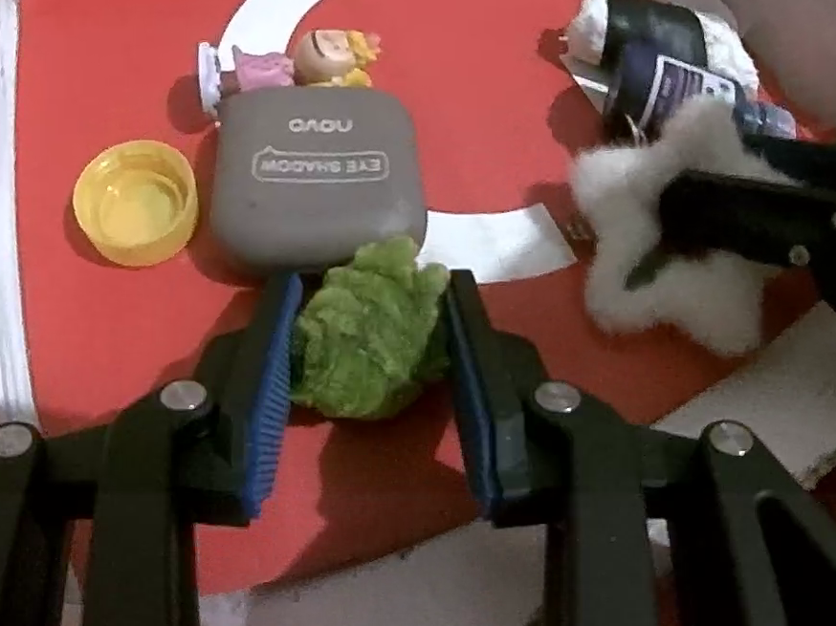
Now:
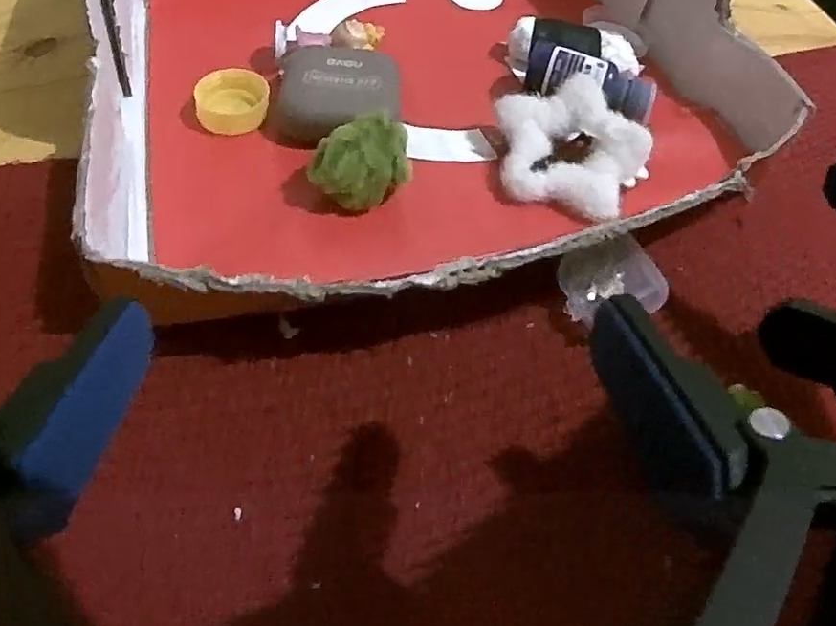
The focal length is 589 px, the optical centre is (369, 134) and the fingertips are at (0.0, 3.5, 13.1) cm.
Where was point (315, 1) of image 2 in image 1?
out of view
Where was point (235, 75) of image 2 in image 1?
[142, 150]
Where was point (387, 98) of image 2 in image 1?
[399, 191]
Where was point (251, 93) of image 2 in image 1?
[168, 178]
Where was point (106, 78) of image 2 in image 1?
out of view
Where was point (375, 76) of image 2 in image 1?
[376, 152]
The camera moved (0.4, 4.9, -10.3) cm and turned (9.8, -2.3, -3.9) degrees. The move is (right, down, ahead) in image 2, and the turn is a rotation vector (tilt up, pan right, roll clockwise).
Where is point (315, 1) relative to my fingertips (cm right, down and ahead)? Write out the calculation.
In image 1: out of view, so can't triangulate
Depth ~ 30.6 cm
Right of the camera ~ -2.9 cm
Down from the camera ~ -7.1 cm
Offset = (right, down, depth) - fingertips = (-2.9, -7.1, 30.6) - (0.0, 3.5, 13.1) = (-2.9, -10.6, 17.5) cm
Is that point where the fingertips would close? no
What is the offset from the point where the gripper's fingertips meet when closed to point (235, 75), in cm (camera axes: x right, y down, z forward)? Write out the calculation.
In image 1: (142, 150)
Lens distortion: small
With the camera's turn undone = (142, 150) rotated by (-9.8, 2.3, 3.9) degrees = (161, 236)
Parallax in y = 236 - 75 = 161 px
Pixels from centre = 236 - 134 = 102 px
Depth = (focal length * move down - pixels from centre * move ahead) / parallax = (589 * 4.9 - 102 * (-10.3)) / 161 = (2886.1 - (-1050.6)) / 161 = 3936.7 / 161 = 24.5 cm
Right of the camera = (x - centre x) * depth / focal length = (235 - 369) * 24.5 / 589 = -5.6 cm
Down from the camera = (y - centre y) * depth / focal length = (75 - 134) * 24.5 / 589 = -2.5 cm
Offset = (right, down, depth) - fingertips = (-5.6, -2.5, 24.5) - (0.0, 3.5, 13.1) = (-5.6, -6.0, 11.4) cm
Is that point where the fingertips would close? no
